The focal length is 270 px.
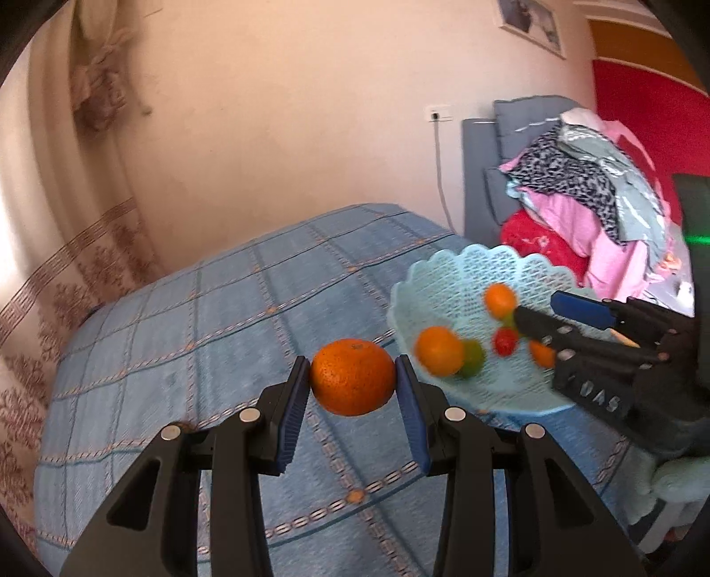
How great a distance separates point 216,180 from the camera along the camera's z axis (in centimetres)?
97.9

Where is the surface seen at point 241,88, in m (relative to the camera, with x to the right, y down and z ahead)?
(-0.452, -0.837, 0.816)

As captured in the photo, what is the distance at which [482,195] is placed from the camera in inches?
54.57

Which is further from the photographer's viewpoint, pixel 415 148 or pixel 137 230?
pixel 415 148

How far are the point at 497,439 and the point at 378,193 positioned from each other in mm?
1362

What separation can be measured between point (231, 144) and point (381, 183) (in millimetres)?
740

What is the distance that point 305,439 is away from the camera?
0.682 ft

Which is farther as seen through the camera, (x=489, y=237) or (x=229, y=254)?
(x=489, y=237)

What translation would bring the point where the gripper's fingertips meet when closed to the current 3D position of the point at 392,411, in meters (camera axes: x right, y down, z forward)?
(0.035, 0.067, 0.087)

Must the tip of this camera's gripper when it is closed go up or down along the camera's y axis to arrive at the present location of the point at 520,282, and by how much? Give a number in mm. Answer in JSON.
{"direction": "up", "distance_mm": 47}

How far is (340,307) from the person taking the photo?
1.099ft

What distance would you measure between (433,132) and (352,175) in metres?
0.534

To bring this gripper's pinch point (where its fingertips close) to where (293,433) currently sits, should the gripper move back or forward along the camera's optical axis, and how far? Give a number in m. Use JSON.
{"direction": "back", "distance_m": 0.048}

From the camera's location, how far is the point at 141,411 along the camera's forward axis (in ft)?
0.753

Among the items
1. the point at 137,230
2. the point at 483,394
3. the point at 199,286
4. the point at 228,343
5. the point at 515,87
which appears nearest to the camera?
the point at 483,394

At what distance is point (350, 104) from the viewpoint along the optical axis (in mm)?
1027

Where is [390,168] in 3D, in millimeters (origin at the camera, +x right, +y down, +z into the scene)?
(194, -627, 1264)

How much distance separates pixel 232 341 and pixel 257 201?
0.948 m

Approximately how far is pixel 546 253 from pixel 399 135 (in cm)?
93.5

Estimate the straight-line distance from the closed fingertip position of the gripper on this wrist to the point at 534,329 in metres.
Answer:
0.111

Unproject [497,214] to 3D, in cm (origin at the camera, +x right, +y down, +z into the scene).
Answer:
(82.0, -44.3, 133.9)

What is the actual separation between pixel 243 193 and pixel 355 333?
3.323 feet

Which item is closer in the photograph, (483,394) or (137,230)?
(483,394)

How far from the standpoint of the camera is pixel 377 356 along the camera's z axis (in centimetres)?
11.5

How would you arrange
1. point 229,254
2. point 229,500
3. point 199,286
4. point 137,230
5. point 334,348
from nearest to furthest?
point 229,500 < point 334,348 < point 199,286 < point 229,254 < point 137,230

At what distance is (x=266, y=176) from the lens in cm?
106.2

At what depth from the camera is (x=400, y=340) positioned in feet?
0.674
